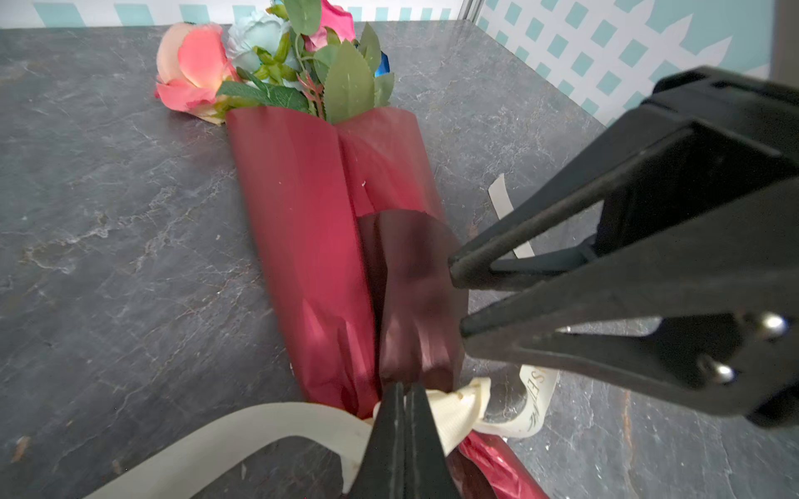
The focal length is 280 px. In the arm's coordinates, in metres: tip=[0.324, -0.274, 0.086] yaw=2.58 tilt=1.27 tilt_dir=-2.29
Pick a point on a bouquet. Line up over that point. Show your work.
Bouquet: pixel (356, 241)
Spot straight below the gripper: (332, 448)
Error right in the image ≈ -0.020 m (as if seen from straight overhead; perspective puts the point's pixel right of the landing spot)
Error up in the image ≈ 0.076 m
Image right, in the arm's axes = (cos(yaw), sin(yaw)) = (cos(2.58), sin(2.58)) = (-0.846, 0.533)
Image up, in the arm's axes = (-sin(yaw), cos(yaw)) = (-0.533, -0.846)
Move = error right * image right + error up * image up = -0.020 * (-0.846, 0.533) + 0.076 * (-0.533, -0.846) = (-0.024, -0.075) m
Goal = tip + move = (0.324, -0.274) + (-0.024, -0.075) = (0.300, -0.349) m
Distance to move = sqrt((-0.024)^2 + (-0.075)^2) = 0.079 m
Lined up to begin with (within 0.02 m)? 0.079 >= 0.02, so no
